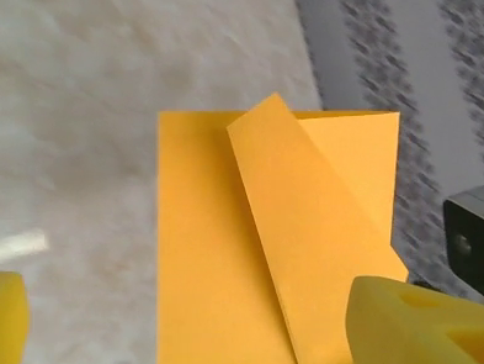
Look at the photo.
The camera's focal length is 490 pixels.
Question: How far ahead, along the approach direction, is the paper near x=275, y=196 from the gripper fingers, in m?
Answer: Roughly 0.063 metres

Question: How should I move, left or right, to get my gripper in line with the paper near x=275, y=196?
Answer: Right

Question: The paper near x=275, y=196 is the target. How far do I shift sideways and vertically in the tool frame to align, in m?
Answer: 0.029 metres to the right / 0.021 metres down

